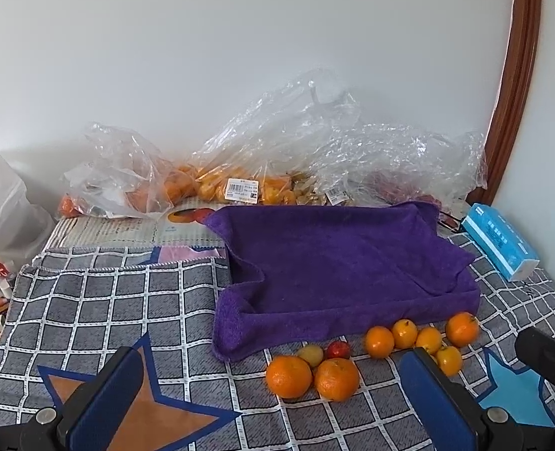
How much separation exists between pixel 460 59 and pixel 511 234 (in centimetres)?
40.7

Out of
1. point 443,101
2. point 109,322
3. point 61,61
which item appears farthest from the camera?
point 443,101

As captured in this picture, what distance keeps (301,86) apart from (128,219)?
339mm

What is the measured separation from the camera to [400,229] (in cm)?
48.7

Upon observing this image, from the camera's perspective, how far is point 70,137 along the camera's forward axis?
48.1cm

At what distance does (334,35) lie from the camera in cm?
48.7

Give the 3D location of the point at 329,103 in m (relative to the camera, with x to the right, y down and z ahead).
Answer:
(0.099, -0.233, 0.549)

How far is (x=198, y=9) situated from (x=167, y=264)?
428 millimetres

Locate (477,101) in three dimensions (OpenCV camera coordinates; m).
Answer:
(0.486, -0.321, 0.598)

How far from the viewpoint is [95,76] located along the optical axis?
17.28 inches

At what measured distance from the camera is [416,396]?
0.285ft

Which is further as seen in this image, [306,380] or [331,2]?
[331,2]

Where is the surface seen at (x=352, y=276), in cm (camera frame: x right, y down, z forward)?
(9.9, 6.5, 39.0)

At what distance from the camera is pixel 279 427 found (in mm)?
217

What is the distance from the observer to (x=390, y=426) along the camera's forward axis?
22.2cm

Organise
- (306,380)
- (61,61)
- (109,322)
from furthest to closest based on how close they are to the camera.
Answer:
1. (61,61)
2. (109,322)
3. (306,380)

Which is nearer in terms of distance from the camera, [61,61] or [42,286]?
[42,286]

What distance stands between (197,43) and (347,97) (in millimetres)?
295

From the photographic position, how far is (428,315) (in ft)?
1.077

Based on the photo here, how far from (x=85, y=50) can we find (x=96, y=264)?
15.33 inches

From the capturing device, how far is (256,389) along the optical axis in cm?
25.0

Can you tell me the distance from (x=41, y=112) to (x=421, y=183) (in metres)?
0.725
